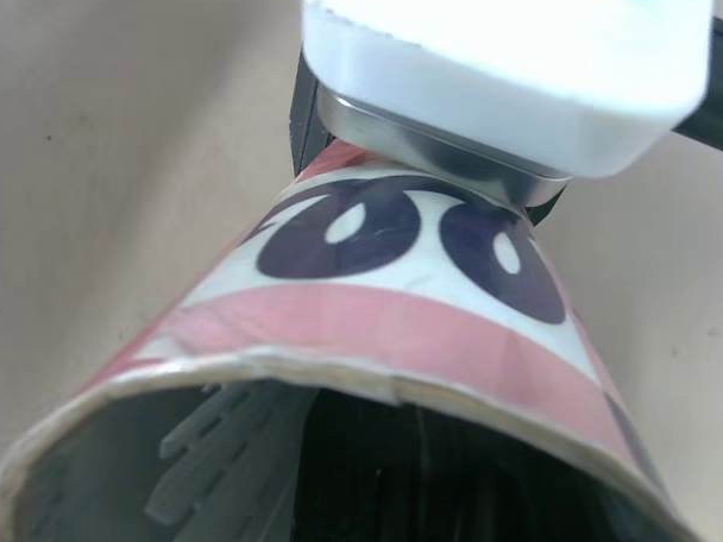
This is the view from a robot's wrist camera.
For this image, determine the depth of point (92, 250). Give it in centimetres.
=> Point (92, 250) lies at roughly 17.2 cm from the camera.
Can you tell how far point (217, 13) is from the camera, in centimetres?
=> Point (217, 13) sits 19.6 cm from the camera.
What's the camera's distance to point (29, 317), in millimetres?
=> Looking through the camera, point (29, 317) is about 164 mm away.
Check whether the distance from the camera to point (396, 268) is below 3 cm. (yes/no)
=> No
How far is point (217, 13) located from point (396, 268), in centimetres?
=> A string stretched from point (217, 13) to point (396, 268) would measure 19.5 cm.
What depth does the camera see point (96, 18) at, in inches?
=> Point (96, 18) appears at a camera distance of 7.5 in.
